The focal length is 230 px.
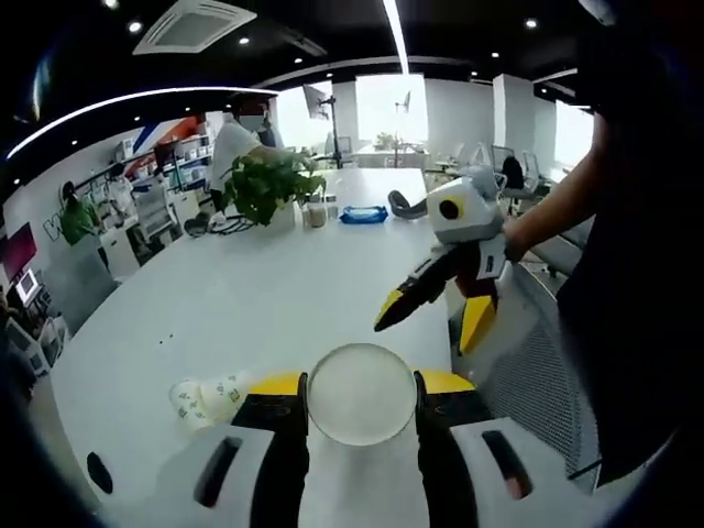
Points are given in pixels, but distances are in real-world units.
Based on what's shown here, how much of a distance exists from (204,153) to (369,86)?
4.509 metres

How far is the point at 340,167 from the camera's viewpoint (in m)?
2.209

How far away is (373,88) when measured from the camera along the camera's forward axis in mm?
4412

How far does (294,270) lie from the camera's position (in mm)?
620

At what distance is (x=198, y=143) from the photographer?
14.294ft

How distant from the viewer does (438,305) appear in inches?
18.51

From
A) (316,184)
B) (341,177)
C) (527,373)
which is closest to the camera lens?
(527,373)

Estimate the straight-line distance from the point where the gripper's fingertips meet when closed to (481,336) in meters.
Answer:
0.160

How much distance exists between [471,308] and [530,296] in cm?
14.8

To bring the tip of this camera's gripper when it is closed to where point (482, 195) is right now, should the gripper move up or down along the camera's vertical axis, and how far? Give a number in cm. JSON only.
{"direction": "up", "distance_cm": 12.2}

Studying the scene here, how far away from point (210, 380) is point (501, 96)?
223.75 inches

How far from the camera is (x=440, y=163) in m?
4.398

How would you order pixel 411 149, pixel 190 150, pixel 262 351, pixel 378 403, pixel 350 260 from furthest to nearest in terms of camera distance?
1. pixel 190 150
2. pixel 411 149
3. pixel 350 260
4. pixel 262 351
5. pixel 378 403

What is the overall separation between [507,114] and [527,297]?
509.4 cm

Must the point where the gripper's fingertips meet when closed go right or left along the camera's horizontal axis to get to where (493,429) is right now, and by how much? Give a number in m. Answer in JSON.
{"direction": "right", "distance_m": 0.044}

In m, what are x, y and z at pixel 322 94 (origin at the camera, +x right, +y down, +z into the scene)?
(-0.355, -1.710, 1.874)

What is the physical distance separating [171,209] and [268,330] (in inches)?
115.37

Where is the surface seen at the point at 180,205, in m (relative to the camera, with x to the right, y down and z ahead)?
(-2.341, -0.775, 2.352)

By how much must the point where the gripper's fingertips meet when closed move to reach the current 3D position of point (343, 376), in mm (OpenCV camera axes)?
(-4, 2, -26)

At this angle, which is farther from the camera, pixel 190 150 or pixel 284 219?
pixel 190 150

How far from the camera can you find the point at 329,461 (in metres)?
0.223

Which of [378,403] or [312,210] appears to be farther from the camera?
[312,210]

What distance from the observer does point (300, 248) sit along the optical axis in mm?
728

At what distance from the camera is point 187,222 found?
86.5 centimetres

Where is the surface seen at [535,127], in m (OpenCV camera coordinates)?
(3.723, -2.875, 3.174)

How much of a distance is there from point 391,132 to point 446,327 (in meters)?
4.563

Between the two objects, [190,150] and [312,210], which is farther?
[190,150]
